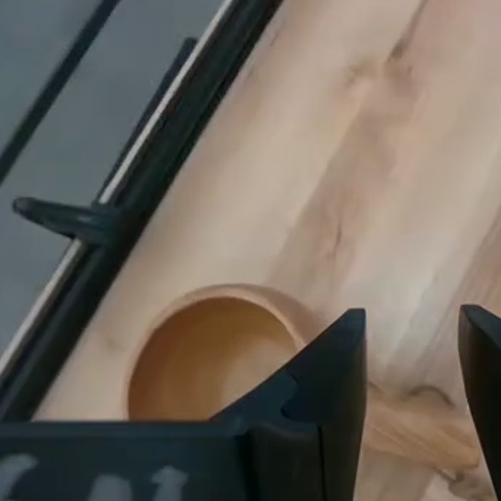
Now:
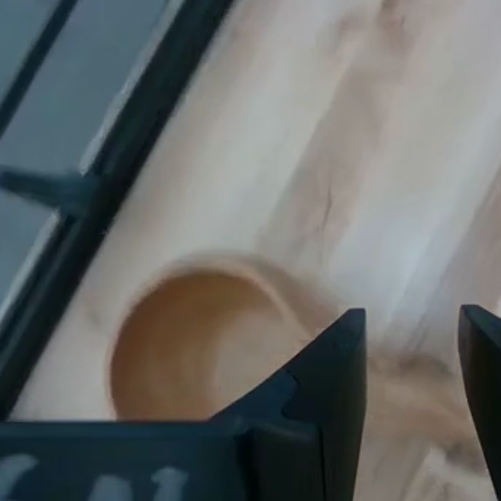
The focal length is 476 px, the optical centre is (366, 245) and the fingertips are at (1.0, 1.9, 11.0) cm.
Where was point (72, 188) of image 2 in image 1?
[93, 218]
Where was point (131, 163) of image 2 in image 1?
[151, 196]
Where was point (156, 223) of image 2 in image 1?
[172, 252]
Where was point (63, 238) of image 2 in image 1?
[85, 264]
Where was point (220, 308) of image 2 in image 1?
[235, 332]
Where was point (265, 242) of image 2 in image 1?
[277, 274]
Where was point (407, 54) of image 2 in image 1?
[414, 100]
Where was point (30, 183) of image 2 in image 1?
[52, 212]
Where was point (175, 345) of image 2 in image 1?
[191, 368]
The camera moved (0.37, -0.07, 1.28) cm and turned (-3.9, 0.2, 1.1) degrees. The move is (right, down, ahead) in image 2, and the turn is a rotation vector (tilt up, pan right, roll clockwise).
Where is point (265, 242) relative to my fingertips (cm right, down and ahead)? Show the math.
Same point in image 1: (277, 274)
Lens distortion: small, but there's too little parallax to triangulate reliably
Depth ~ 26.8 cm
Right of the camera = (x - centre x) * depth / focal length = (265 - 366) * 26.8 / 476 = -5.7 cm
Down from the camera = (y - centre y) * depth / focal length = (242 - 245) * 26.8 / 476 = -0.2 cm
From the fingertips = (right, down, depth) - fingertips = (-5.7, -0.2, 26.8) - (1.0, 1.9, 11.0) = (-6.7, -2.1, 15.8) cm
Is that point where the fingertips would close? no
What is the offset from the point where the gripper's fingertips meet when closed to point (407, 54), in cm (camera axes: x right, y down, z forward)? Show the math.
Same point in image 1: (414, 100)
Lens distortion: small
Corrected for the turn = (414, 100) rotated by (3.9, -0.2, -1.1) degrees = (410, 63)
Parallax in y = 63 - 54 = 9 px, too small to triangulate
Depth ~ 27.0 cm
Right of the camera = (x - centre x) * depth / focal length = (407 - 366) * 27.0 / 476 = 2.3 cm
Down from the camera = (y - centre y) * depth / focal length = (54 - 245) * 27.0 / 476 = -10.8 cm
From the fingertips = (right, down, depth) - fingertips = (2.3, -10.8, 27.0) - (1.0, 1.9, 11.0) = (1.3, -12.7, 16.0) cm
Is that point where the fingertips would close? no
